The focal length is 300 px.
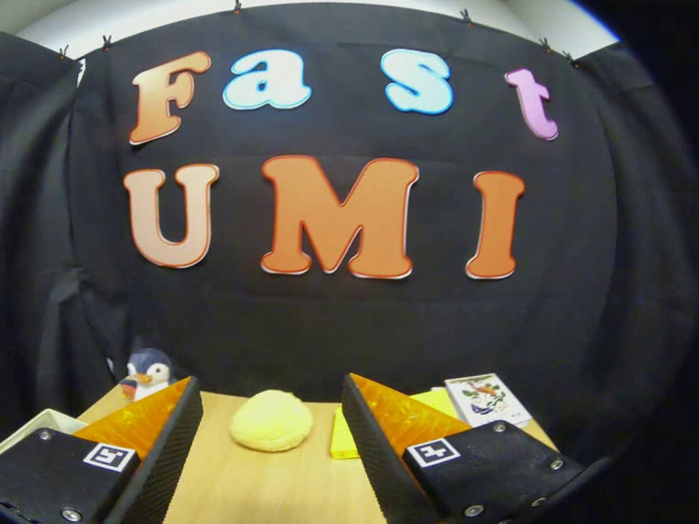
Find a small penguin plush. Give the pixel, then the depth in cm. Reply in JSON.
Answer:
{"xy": [147, 372], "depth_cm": 49.5}

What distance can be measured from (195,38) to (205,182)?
63.8cm

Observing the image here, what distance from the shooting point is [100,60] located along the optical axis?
62.5cm

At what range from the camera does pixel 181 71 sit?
664 mm

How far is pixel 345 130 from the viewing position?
70.5cm

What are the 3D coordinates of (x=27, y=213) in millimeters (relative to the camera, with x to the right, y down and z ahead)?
(-1009, -185, 536)

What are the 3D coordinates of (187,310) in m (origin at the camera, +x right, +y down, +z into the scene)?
(-0.471, 0.169, 0.788)

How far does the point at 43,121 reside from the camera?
53.0cm

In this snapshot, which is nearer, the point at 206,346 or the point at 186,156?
the point at 186,156

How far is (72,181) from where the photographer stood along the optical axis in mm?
694

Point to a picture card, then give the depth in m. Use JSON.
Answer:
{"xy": [487, 398], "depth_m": 0.616}

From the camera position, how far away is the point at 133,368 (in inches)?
19.16

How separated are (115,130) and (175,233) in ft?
1.65

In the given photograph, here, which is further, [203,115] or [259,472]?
[203,115]

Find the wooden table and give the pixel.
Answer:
(263, 495)

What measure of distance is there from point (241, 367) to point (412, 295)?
54.6cm

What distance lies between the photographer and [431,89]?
69.4 centimetres

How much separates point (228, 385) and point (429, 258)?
0.73m

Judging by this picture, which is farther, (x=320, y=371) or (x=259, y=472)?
(x=320, y=371)

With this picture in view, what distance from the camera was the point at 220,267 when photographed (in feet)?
2.50
